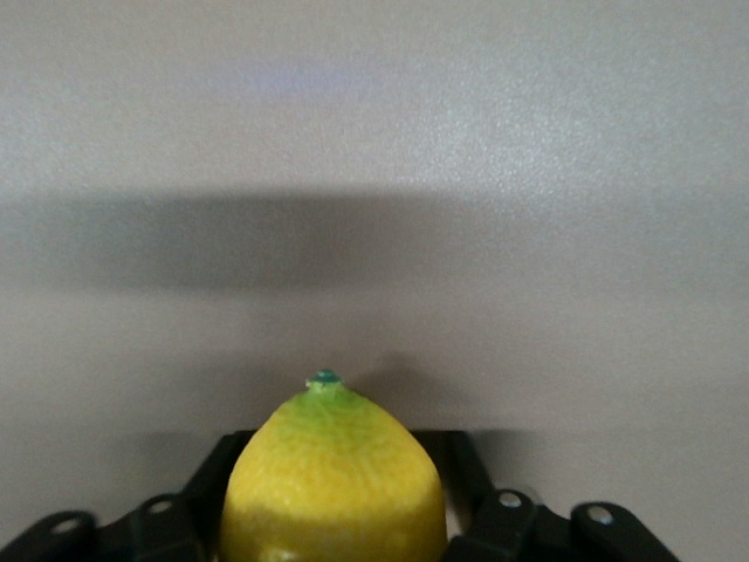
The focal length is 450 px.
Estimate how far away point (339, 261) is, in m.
0.132
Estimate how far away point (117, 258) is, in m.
0.135
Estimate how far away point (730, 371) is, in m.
0.133
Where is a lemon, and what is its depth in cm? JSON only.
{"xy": [334, 482], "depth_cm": 10.0}
